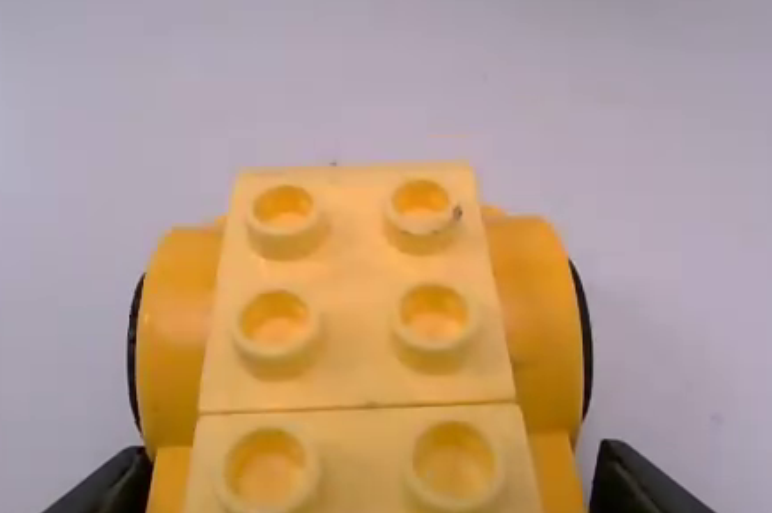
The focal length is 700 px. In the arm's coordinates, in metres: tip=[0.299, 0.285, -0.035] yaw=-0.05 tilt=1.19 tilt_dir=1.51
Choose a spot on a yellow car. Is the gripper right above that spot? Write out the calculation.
Yellow car: pixel (362, 372)
Spot straight below the gripper: (377, 485)
Error right in the image: about -0.003 m
Error up in the image: about -0.001 m
Image right, in the arm's axes = (cos(yaw), sin(yaw)) = (cos(-0.05), sin(-0.05)) = (0.999, -0.050)
Image up, in the arm's axes = (-sin(yaw), cos(yaw)) = (0.050, 0.999)
Move = error right * image right + error up * image up = -0.003 * (0.999, -0.050) + (-0.001) * (0.050, 0.999) = (-0.003, -0.001) m
Goal = tip + move = (0.299, 0.285) + (-0.003, -0.001) = (0.296, 0.284) m
Length of the move = sqrt((-0.003)^2 + (-0.001)^2) = 0.003 m
Lined up (within 0.02 m)? 0.003 < 0.02, so yes
